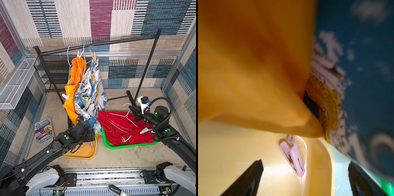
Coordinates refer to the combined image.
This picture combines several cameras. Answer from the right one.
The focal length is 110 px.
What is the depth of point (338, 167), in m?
0.203
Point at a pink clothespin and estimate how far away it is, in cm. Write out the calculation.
Position in the image: (292, 157)
Edges: (286, 138), (299, 176)
Size in the image = √((299 − 286)² + (176 − 138)²) = 40 px
Real size ≈ 6.4 cm
Distance = focal length × real size ÷ size in the image = 110 × 6.4 ÷ 40 = 17.6 cm
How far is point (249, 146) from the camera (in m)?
0.165
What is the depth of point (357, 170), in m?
0.077
